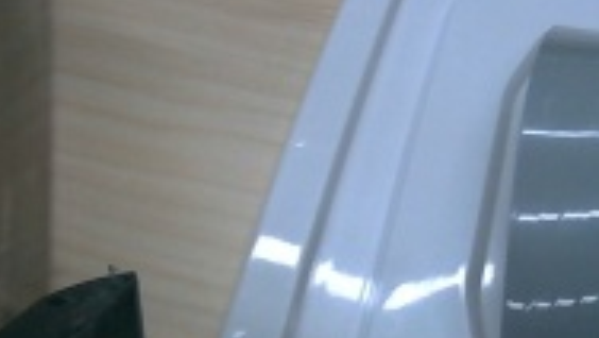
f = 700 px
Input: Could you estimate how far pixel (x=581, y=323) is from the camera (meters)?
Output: 0.145
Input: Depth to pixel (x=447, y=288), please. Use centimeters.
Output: 18.6
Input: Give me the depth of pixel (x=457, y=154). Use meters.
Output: 0.213
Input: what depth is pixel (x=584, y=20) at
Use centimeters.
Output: 23.8
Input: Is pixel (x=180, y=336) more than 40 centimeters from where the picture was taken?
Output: No.
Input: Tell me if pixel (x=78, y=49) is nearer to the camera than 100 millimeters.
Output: No.
